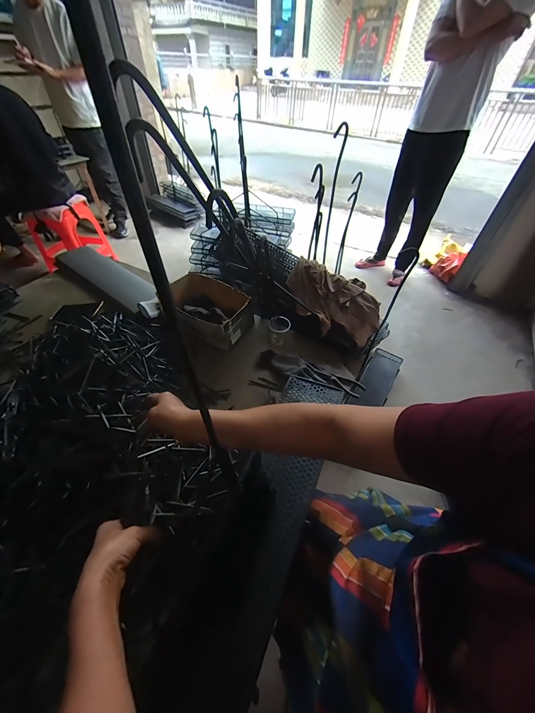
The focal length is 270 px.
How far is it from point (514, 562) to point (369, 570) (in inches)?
10.37

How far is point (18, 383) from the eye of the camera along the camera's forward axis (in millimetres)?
731

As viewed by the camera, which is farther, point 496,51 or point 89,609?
point 496,51

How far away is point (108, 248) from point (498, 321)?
301.5cm

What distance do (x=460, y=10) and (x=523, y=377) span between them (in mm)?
1917

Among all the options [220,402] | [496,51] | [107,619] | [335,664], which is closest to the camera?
[107,619]

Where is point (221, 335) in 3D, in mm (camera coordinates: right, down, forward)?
(-149, -67, 872)

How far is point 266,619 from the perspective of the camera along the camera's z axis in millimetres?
408

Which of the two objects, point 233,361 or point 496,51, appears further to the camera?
point 496,51

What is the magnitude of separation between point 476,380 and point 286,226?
1.620 metres

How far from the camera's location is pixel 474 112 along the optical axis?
56.72 inches

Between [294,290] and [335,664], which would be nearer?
[335,664]

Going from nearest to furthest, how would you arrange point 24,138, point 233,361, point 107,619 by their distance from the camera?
point 107,619
point 233,361
point 24,138

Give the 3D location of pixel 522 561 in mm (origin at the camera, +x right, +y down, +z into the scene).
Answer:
(168, 135, 177)

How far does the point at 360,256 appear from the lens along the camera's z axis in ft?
8.563

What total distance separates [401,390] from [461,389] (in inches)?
12.37

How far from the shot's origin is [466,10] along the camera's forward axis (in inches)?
52.26

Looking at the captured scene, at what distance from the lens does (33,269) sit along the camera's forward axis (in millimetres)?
2155

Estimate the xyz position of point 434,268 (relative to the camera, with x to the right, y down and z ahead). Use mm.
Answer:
(1409, -738, 2265)

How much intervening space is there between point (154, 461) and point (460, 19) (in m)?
2.398

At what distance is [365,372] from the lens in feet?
4.808

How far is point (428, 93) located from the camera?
1.428 m

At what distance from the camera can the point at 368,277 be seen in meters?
2.285
